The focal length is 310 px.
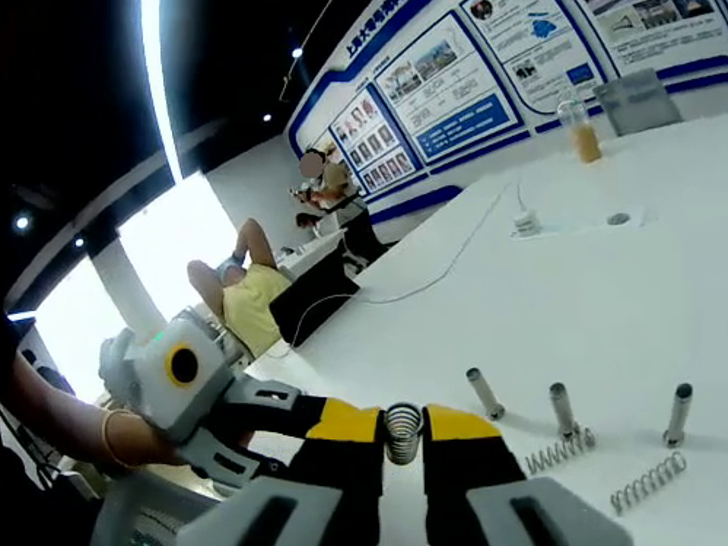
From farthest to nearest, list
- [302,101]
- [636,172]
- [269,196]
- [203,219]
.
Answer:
[269,196] → [203,219] → [302,101] → [636,172]

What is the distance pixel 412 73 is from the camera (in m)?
2.28

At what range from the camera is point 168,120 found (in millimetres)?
2230

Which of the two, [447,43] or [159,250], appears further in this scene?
[159,250]

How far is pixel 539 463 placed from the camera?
164mm

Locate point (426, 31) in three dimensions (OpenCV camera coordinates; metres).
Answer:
(0.433, -1.946, 1.873)

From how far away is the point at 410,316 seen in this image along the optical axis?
497 millimetres

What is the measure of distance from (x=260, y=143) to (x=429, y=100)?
3.22 metres

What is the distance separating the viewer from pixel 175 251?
3.92 metres

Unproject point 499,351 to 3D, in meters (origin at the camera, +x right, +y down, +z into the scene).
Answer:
(0.144, 0.086, 0.301)

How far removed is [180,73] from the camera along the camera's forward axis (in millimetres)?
2295

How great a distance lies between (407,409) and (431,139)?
291.9cm

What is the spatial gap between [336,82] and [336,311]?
3238 millimetres

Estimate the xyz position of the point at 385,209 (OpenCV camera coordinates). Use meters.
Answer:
(0.279, -0.833, 3.970)

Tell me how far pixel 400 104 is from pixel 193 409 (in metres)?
3.02

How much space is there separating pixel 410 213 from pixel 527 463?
3621 mm

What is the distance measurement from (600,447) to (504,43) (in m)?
2.35

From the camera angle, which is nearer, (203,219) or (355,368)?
(355,368)

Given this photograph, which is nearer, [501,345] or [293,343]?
[501,345]

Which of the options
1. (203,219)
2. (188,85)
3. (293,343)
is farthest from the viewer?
(203,219)

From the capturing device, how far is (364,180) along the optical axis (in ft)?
12.77

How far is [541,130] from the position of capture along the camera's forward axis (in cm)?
178.2

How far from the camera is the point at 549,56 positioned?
1.35 meters
